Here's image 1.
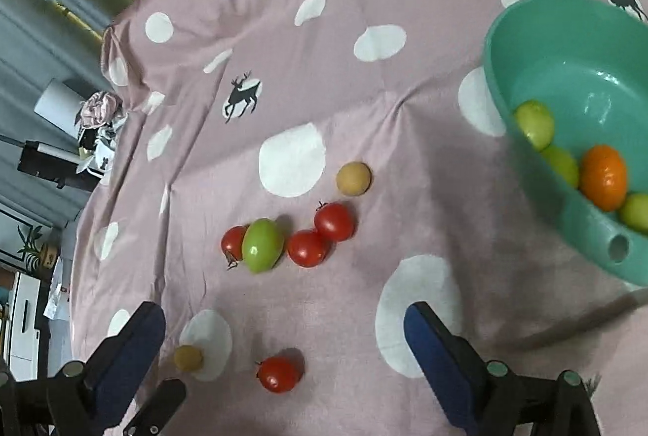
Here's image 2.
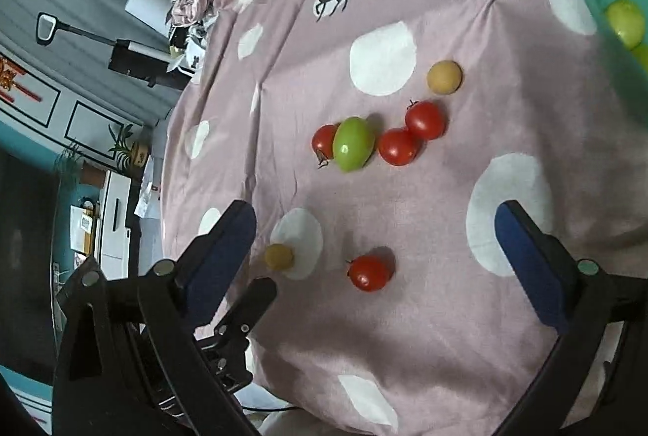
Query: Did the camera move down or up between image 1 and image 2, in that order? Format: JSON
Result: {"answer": "down"}
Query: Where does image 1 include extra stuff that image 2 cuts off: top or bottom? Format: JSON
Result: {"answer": "top"}
